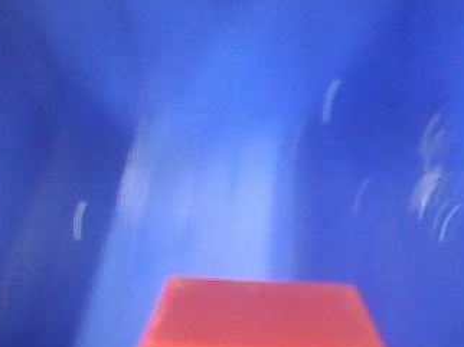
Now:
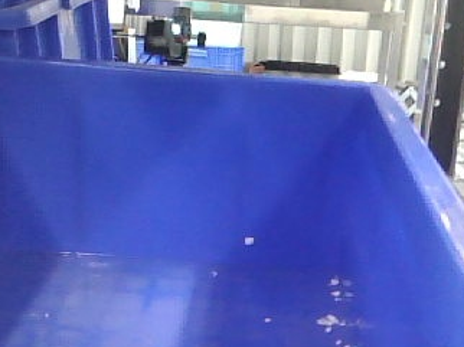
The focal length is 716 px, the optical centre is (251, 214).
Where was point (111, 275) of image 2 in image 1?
[190, 158]
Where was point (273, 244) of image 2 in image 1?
[357, 100]
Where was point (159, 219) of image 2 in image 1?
[230, 90]
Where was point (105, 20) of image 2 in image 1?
out of view
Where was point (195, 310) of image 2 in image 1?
[283, 194]
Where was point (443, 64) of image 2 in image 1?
out of view
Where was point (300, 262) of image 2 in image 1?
[389, 116]
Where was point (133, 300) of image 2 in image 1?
[217, 188]
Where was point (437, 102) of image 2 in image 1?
out of view
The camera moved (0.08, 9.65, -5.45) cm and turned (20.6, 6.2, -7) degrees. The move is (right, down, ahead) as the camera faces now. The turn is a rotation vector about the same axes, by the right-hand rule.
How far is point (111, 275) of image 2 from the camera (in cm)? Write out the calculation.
Same point in image 1: (190, 158)
Lens distortion: small
Corrected for the turn = (190, 158) rotated by (-20.6, -6.2, 7) degrees = (98, 409)
Disparity in y = 409 − 275 = 134 px
Pixels from centre = 409 − 214 = 195 px
Depth = (focal length × move down − pixels from centre × move ahead) / disparity = (716 × 9.65 − 195 × (-5.45)) / 134 = (6909.4 − (-1062.75)) / 134 = 7972.15 / 134 = 59.5 cm
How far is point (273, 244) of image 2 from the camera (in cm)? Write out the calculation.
Same point in image 1: (357, 100)
Lens distortion: small
Corrected for the turn = (357, 100) rotated by (-20.6, -6.2, 7) degrees = (276, 369)
Disparity in y = 369 − 244 = 125 px
Pixels from centre = 369 − 214 = 155 px
Depth = (focal length × move down − pixels from centre × move ahead) / disparity = (716 × 9.65 − 155 × (-5.45)) / 125 = (6909.4 − (-844.75)) / 125 = 7754.15 / 125 = 62.0 cm
